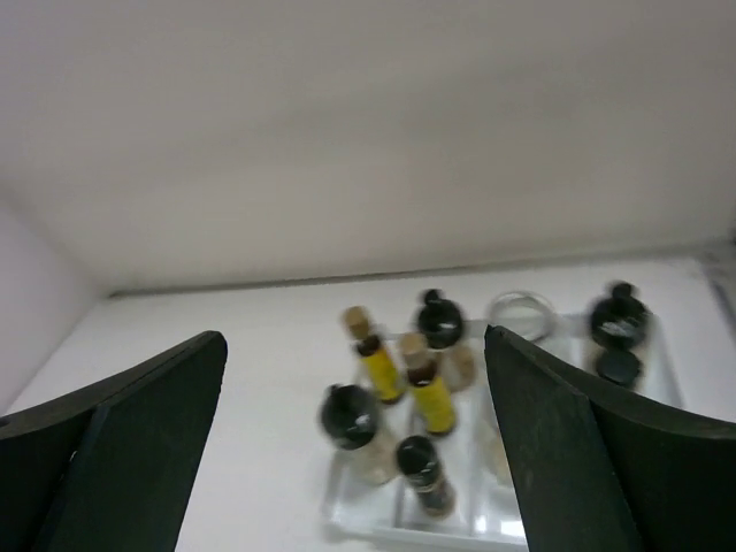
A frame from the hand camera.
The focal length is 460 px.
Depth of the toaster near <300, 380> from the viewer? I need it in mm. no toaster in this image
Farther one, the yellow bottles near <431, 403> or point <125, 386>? the yellow bottles near <431, 403>
